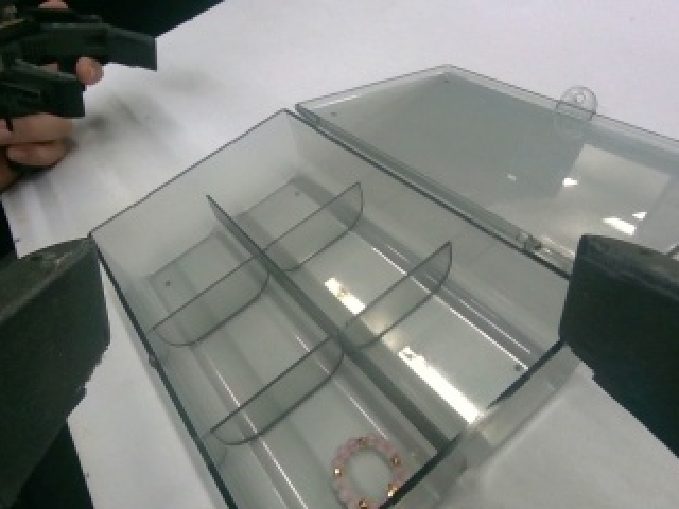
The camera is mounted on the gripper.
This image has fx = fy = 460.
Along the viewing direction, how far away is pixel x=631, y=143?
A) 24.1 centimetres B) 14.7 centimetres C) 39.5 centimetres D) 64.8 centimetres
A)
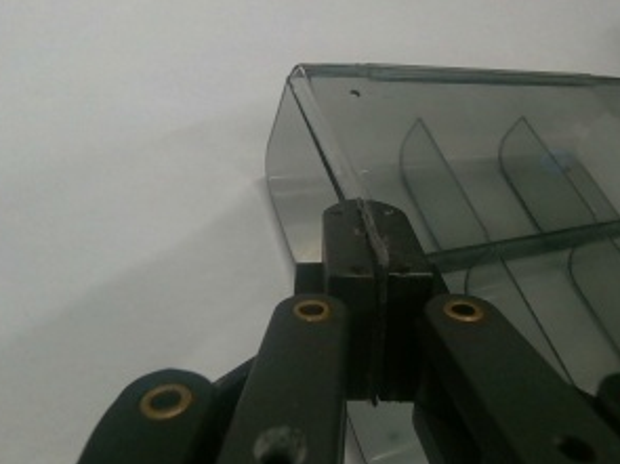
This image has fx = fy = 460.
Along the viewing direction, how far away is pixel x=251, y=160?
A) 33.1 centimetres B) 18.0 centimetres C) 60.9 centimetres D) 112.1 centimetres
B)
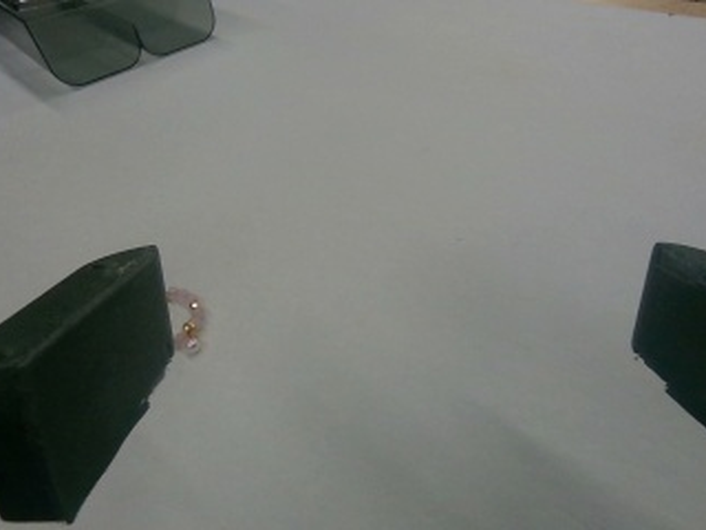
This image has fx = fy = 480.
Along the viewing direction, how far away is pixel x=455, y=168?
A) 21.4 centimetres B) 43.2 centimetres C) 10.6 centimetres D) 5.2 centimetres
A)
